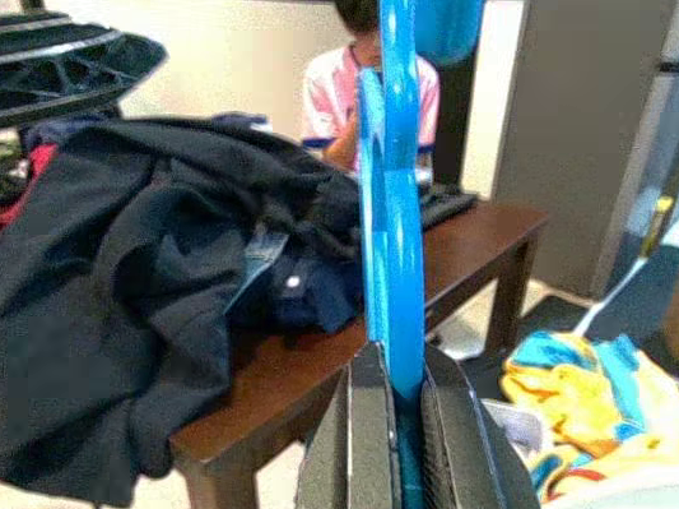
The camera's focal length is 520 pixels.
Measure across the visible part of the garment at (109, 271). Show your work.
Real span ~ 23.2 cm
Opposite edges: (28, 199), (230, 377)
Span in the image = sqrt((230 - 28)**2 + (377 - 199)**2) = 269 px
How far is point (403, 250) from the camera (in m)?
0.082
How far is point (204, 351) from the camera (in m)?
0.406
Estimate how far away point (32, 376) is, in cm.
38.3
